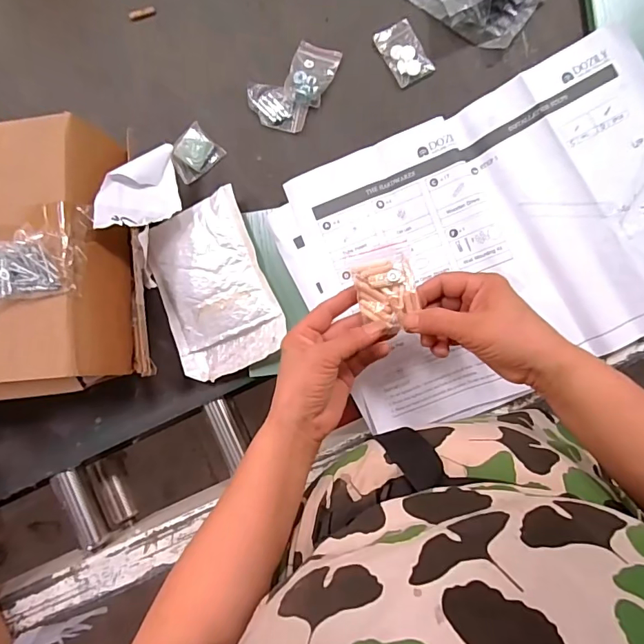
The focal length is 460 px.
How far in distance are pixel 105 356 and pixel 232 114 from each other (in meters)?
0.287

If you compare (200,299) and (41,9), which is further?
(41,9)

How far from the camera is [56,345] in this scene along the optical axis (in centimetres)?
39.8

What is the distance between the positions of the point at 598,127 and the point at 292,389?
39.1 centimetres

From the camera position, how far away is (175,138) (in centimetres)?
49.3

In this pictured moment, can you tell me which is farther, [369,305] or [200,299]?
[200,299]

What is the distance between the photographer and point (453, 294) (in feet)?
1.243

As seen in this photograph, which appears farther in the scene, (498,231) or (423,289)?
(498,231)

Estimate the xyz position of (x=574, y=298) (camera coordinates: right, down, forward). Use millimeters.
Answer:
(251, -24, 454)

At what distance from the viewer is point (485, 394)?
45.7cm

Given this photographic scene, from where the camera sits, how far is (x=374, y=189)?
0.464m

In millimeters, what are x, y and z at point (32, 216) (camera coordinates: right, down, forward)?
(-258, -94, 407)

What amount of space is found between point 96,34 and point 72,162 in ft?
0.725

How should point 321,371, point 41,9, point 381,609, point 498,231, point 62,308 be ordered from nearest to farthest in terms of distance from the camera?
point 381,609 → point 321,371 → point 62,308 → point 498,231 → point 41,9

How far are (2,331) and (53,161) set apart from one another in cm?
15.9

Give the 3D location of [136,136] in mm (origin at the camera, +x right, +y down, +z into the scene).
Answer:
(-201, -201, 495)

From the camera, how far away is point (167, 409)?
50.0 cm

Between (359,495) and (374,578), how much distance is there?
0.132 meters

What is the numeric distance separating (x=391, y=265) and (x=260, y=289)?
0.470ft

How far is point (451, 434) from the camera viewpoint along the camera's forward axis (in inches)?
13.99

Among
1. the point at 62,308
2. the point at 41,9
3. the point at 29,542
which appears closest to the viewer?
the point at 62,308

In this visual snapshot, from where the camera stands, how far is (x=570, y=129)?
1.471 ft

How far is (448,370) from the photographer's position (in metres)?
0.465
